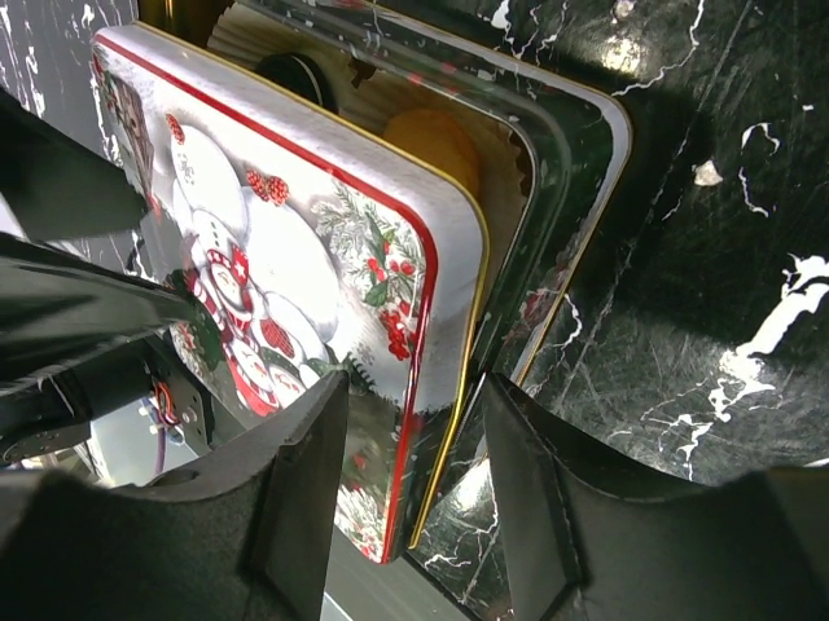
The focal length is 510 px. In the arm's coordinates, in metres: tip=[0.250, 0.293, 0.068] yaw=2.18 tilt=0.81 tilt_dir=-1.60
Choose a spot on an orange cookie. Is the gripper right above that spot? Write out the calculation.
Orange cookie: at (421, 136)
Where the gripper would land: (413, 382)
Gap right in the picture ≈ -0.011 m
Gap up in the picture ≈ 0.067 m
Picture right, in the arm's axes = (cos(yaw), sin(yaw)) = (cos(2.18), sin(2.18)) = (-0.572, 0.820)
Picture up, in the arm's axes = (-sin(yaw), cos(yaw)) = (-0.820, -0.572)
Move = gap right × picture right + gap up × picture up = -0.011 × (-0.572, 0.820) + 0.067 × (-0.820, -0.572) = (-0.049, -0.047) m
Goal = tip + move = (0.250, 0.293) + (-0.049, -0.047) = (0.201, 0.246) m
Length of the move = √((-0.049)² + (-0.047)²) = 0.068 m
Lined up (within 0.02 m)? 0.068 ≥ 0.02, so no
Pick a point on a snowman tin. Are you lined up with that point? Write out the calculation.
Snowman tin: at (327, 252)
Where the gripper would land: (413, 382)
Gap right in the picture ≈ -0.016 m
Gap up in the picture ≈ 0.040 m
Picture right, in the arm's axes = (cos(yaw), sin(yaw)) = (cos(2.18), sin(2.18)) = (-0.572, 0.820)
Picture up, in the arm's axes = (-sin(yaw), cos(yaw)) = (-0.820, -0.572)
Move = gap right × picture right + gap up × picture up = -0.016 × (-0.572, 0.820) + 0.040 × (-0.820, -0.572) = (-0.024, -0.036) m
Goal = tip + move = (0.250, 0.293) + (-0.024, -0.036) = (0.226, 0.257) m
Length of the move = √((-0.024)² + (-0.036)²) = 0.043 m
Lined up (within 0.02 m)? 0.043 ≥ 0.02, so no
